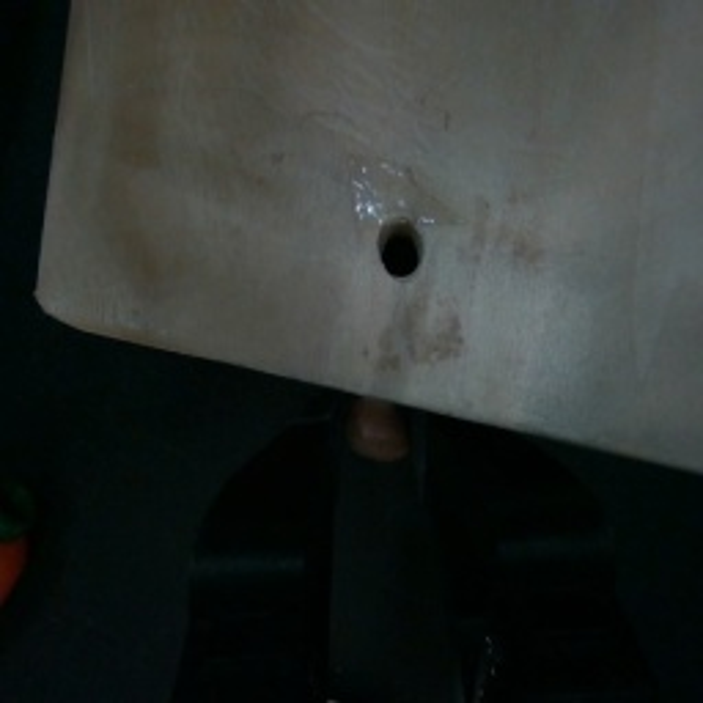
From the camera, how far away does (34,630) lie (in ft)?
0.578

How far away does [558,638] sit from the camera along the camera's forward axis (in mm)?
66

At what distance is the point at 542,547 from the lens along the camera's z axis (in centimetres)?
7.1

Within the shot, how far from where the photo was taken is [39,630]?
176 millimetres

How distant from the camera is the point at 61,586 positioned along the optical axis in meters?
0.176

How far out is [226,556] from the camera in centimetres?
7.1

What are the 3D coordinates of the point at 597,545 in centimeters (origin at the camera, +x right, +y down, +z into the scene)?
(4.0, 2.4, 7.1)

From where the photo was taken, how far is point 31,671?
0.176 meters

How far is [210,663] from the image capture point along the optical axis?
6.6 centimetres

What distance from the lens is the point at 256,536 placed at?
72 millimetres
